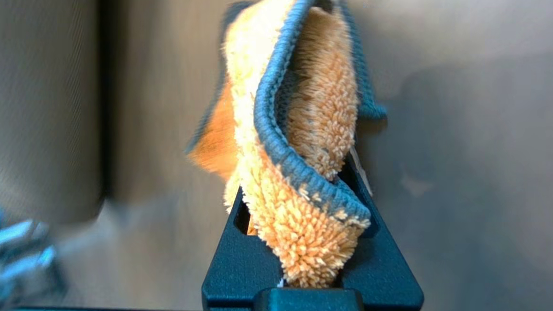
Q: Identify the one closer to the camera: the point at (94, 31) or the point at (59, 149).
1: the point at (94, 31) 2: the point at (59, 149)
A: 1
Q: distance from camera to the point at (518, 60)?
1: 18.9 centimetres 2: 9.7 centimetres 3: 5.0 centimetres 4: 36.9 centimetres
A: 2
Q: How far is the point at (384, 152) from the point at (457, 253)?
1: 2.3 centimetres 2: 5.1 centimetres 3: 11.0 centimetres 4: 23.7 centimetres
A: 2
